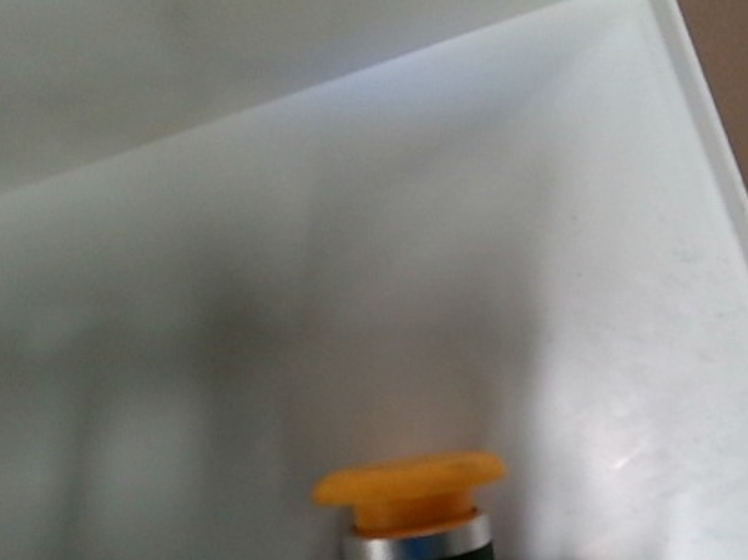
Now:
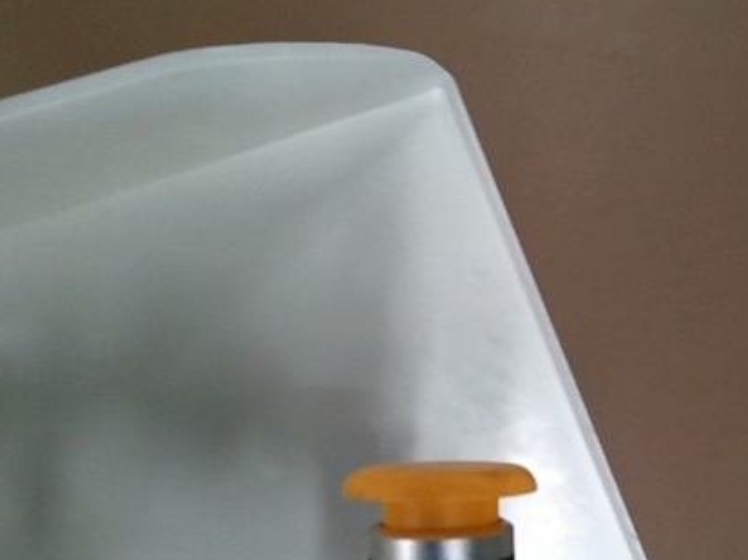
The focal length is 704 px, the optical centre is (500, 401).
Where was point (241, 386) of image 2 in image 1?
[337, 422]
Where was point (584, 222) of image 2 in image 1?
out of view
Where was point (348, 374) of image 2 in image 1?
[490, 406]
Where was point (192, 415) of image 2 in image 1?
[268, 462]
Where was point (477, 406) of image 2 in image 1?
[678, 458]
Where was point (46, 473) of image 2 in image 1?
[68, 539]
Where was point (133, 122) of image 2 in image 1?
[175, 13]
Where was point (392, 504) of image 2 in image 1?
moved
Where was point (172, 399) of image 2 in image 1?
[240, 438]
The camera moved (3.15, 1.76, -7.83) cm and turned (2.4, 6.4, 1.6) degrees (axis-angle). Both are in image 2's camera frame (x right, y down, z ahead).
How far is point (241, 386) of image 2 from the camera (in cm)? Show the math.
Match in image 1: (337, 422)
Lens distortion: small
Without the rotation = (337, 422) rotated by (-2.4, -6.4, -1.6) degrees = (252, 459)
Disparity in y = 459 - 386 = 73 px
Pixels from centre = 459 - 401 = 58 px
Depth = (focal length * move down - pixels from centre * move ahead) / disparity = (704 * 1.76 - 58 * (-7.83)) / 73 = (1239.04 - (-454.14)) / 73 = 1693.18 / 73 = 23.2 cm
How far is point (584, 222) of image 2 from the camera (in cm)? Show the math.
Match in image 1: out of view, so can't triangulate
Estimated depth: about 46.2 cm
